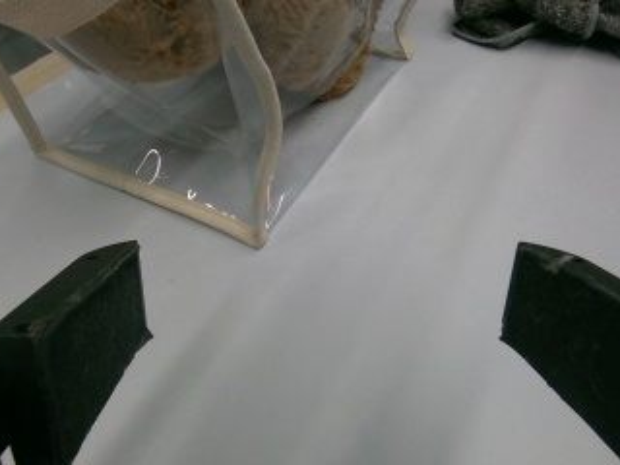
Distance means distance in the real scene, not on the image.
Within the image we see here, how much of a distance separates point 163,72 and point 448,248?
0.187 m

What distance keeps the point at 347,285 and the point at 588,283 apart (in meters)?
0.170

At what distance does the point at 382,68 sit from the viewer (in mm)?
374

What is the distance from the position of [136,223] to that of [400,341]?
7.02 inches

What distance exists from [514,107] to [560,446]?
247 millimetres

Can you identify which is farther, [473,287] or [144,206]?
[144,206]

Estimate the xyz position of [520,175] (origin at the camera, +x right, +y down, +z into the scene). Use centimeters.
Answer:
(14.0, -3.8, 28.9)

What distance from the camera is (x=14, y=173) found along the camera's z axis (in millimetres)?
301

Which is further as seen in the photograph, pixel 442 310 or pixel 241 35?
pixel 442 310

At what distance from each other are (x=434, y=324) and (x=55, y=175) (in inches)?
11.02

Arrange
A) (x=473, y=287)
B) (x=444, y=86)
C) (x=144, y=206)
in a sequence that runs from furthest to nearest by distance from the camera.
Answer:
1. (x=444, y=86)
2. (x=144, y=206)
3. (x=473, y=287)

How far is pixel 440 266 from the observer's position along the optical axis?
0.244 meters

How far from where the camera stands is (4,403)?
0.059 metres

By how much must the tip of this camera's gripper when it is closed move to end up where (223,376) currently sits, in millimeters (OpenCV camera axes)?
(-46, 65, 91)

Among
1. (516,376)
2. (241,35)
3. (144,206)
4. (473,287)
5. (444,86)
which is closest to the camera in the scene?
(241,35)

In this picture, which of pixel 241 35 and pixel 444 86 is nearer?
pixel 241 35

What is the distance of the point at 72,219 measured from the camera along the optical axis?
0.271 metres

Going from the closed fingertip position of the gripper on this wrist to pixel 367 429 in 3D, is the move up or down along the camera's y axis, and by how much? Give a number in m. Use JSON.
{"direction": "down", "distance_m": 0.082}

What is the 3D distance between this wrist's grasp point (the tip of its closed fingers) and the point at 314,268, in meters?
0.132

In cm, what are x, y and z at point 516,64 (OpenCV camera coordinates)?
(17.9, -14.6, 37.3)

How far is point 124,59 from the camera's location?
0.658 ft

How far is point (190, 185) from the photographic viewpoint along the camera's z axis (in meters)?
0.289

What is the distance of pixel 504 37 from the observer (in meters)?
0.383

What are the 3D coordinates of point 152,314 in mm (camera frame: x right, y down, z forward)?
(-87, 45, 226)

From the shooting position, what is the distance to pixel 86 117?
1.121ft

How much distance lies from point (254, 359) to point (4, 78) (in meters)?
0.250

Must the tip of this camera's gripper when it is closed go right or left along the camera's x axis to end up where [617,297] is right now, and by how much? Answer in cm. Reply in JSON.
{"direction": "right", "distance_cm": 4.3}
